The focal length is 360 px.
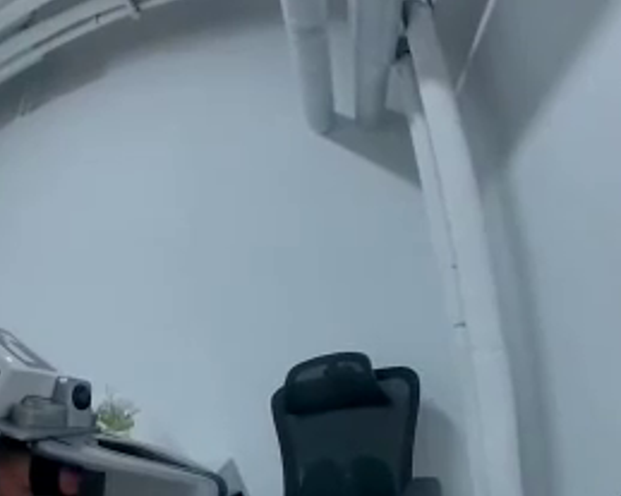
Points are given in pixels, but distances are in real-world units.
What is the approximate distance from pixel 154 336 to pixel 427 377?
41.90 inches

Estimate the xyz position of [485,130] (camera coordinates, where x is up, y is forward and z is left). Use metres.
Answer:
(0.398, 1.097, -0.538)

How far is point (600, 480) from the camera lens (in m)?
0.52

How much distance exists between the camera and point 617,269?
0.53 meters

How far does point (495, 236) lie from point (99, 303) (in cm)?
153.0

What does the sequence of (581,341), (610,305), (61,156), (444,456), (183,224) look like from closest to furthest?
(610,305), (581,341), (444,456), (183,224), (61,156)

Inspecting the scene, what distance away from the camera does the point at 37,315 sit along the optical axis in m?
1.48

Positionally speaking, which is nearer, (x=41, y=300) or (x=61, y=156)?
(x=41, y=300)

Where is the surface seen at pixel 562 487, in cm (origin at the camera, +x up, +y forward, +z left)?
(-60.8, 66.9, -66.7)

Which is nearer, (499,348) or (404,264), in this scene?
(499,348)

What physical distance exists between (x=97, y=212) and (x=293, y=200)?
0.88m

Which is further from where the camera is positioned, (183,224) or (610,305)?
(183,224)

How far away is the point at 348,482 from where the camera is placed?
0.94 m

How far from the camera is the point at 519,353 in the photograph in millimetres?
901

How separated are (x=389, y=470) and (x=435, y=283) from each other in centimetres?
69.9

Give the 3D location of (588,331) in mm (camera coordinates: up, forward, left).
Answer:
(-149, 618, -587)

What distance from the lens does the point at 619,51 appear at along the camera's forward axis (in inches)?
18.80

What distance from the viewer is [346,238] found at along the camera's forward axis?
4.560 ft

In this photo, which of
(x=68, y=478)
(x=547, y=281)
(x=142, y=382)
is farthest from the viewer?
(x=142, y=382)

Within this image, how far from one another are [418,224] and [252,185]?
666mm

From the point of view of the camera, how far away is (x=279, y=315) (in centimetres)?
133.1

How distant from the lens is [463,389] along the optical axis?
0.85 metres

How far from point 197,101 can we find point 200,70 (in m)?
0.18
